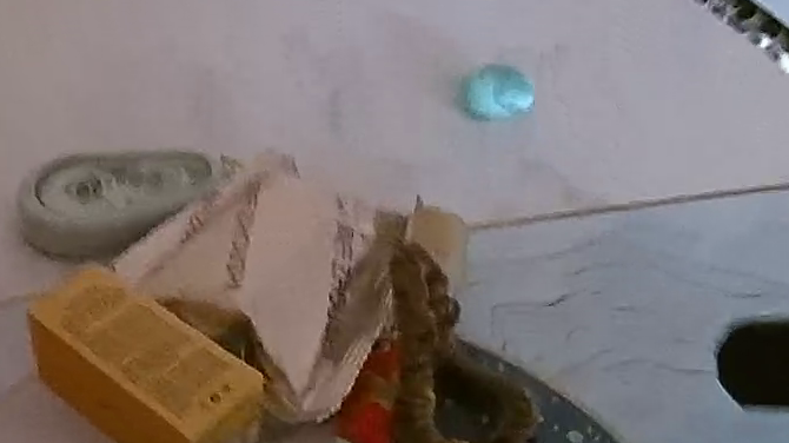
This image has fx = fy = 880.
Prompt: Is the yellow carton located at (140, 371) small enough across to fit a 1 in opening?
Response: No.

